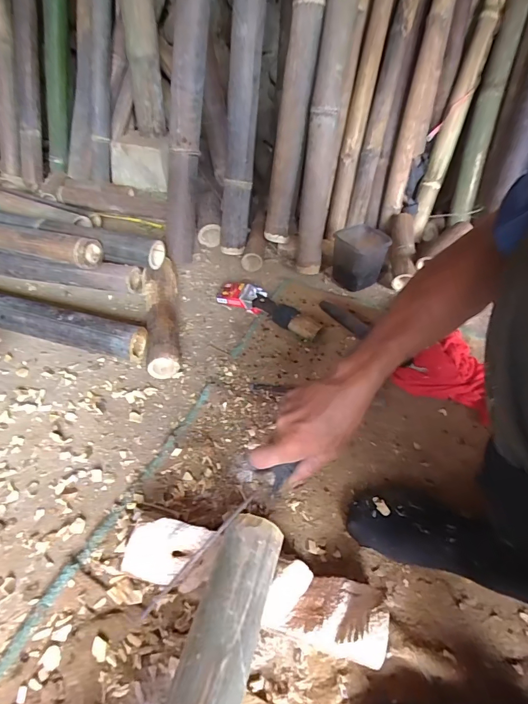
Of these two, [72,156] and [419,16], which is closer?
[419,16]

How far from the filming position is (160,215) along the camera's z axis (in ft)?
3.77

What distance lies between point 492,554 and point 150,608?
39.9 cm

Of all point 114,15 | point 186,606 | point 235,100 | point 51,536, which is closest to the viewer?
point 186,606

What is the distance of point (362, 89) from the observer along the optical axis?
991 mm

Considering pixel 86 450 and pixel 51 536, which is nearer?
pixel 51 536

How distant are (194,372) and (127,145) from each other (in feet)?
3.11

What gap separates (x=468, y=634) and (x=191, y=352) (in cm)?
59.0

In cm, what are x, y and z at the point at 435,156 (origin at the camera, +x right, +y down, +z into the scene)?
(47.7, -54.3, 103.5)

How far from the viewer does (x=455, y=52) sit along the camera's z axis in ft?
3.22

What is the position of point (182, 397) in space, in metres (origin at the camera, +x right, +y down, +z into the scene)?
(-0.146, 0.080, 0.674)

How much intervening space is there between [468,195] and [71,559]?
1.24 meters

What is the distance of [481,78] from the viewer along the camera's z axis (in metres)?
0.98

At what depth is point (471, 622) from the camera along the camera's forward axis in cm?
45.7

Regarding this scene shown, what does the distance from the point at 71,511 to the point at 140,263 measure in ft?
1.69

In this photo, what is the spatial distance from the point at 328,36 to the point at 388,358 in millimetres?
775

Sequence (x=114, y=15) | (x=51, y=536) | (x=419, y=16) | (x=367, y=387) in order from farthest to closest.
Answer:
(x=114, y=15), (x=419, y=16), (x=51, y=536), (x=367, y=387)

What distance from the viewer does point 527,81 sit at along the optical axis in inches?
36.59

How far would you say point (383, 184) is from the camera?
1.09 metres

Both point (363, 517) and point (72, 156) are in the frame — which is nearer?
point (363, 517)

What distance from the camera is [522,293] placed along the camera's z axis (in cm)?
28.0

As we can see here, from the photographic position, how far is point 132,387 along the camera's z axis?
2.248 ft

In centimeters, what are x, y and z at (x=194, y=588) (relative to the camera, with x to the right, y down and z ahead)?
(-7.8, 26.4, 43.0)
